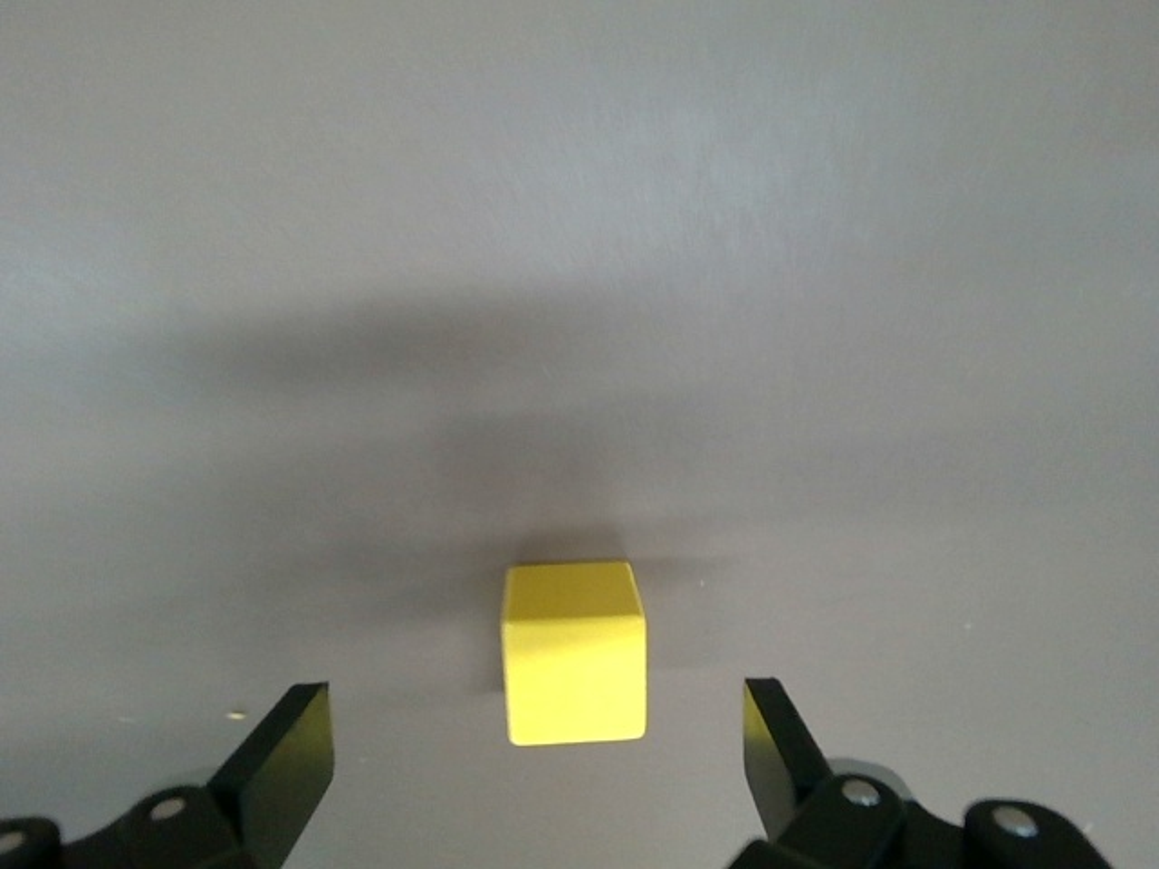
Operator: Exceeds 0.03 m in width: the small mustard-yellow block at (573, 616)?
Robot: yes
